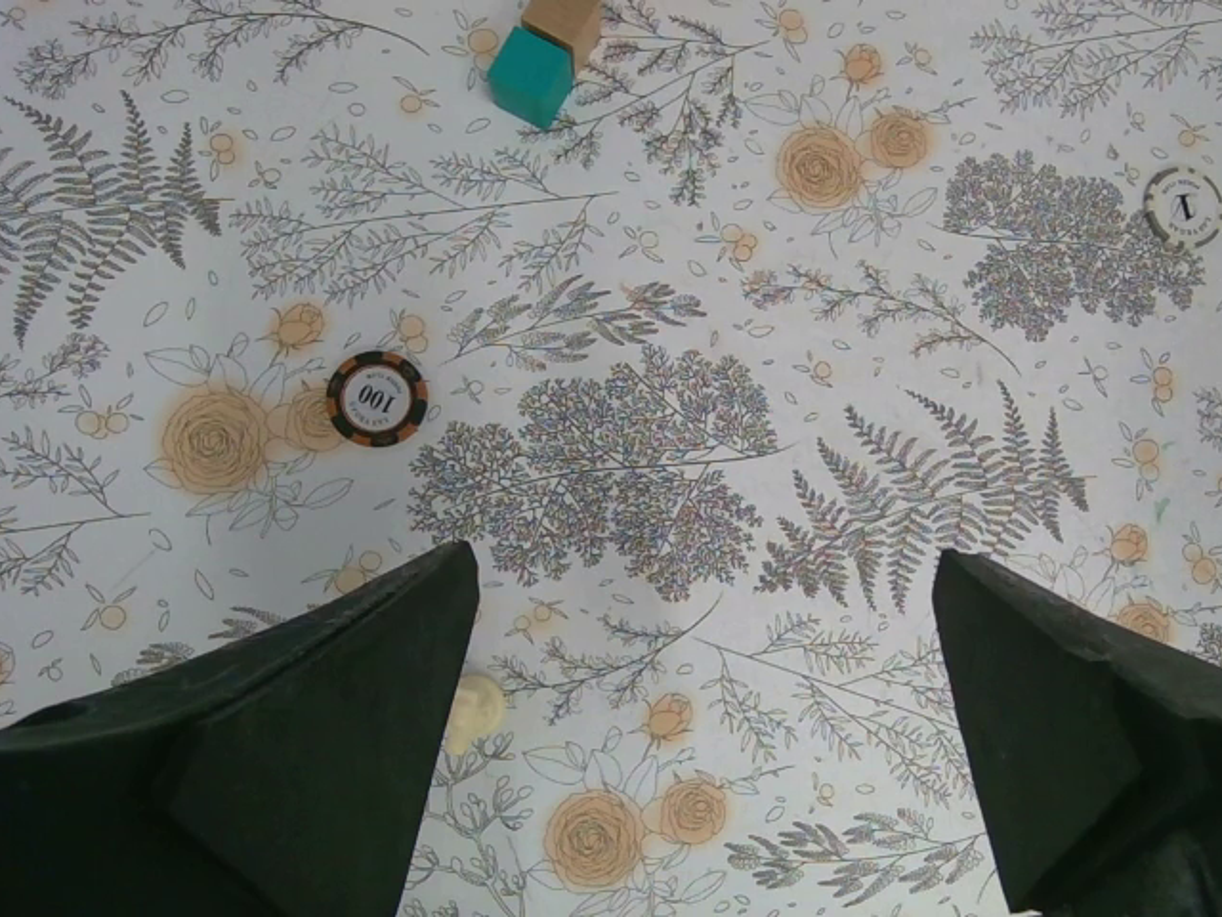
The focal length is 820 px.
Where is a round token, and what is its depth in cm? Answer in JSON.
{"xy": [377, 386], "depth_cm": 33.2}
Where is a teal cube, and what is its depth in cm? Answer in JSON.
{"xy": [529, 75], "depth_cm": 33.1}
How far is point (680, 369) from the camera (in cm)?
35.2
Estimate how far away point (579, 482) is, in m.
0.342
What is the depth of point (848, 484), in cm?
35.6
